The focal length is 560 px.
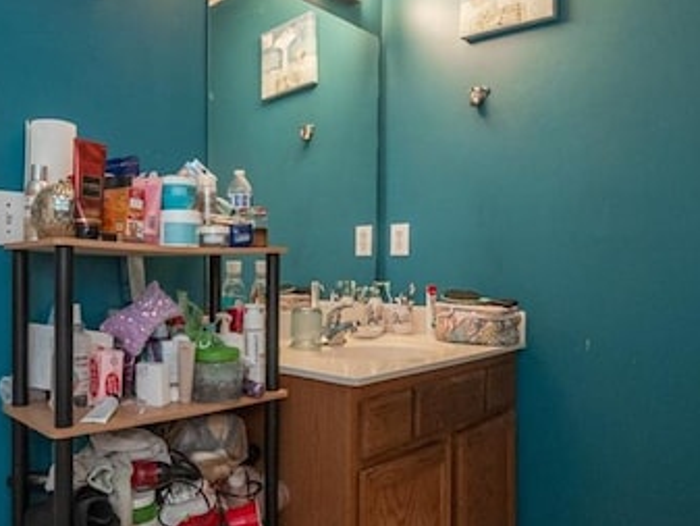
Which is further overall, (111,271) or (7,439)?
(111,271)

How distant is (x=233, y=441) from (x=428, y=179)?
1.35m

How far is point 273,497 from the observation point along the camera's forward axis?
1369mm

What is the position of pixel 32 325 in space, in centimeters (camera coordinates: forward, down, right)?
(114, 14, -72)

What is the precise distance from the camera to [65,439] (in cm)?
93

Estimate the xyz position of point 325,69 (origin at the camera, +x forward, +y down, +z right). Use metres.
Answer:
(2.14, -0.73, -0.11)

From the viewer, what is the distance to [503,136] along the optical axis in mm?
2169

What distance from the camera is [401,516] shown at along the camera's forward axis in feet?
4.88

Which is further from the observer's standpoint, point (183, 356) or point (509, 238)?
point (509, 238)

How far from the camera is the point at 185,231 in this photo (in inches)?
47.3

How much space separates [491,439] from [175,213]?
1.29 metres

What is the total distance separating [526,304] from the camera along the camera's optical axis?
213cm

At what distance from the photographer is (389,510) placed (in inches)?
56.7

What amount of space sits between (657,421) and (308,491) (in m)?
1.14

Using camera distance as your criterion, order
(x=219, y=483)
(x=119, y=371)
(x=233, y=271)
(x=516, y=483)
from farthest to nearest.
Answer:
1. (x=516, y=483)
2. (x=233, y=271)
3. (x=219, y=483)
4. (x=119, y=371)

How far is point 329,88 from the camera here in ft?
7.11

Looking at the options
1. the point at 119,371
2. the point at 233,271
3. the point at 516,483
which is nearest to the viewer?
the point at 119,371

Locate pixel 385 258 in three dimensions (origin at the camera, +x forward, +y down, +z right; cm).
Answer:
(241, -2, 12)

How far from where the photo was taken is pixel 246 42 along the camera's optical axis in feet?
5.92

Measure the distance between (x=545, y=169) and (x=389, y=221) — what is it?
0.60 meters

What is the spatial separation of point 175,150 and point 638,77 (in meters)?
1.44

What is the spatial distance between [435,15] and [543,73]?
50 centimetres

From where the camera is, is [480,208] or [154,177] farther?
[480,208]
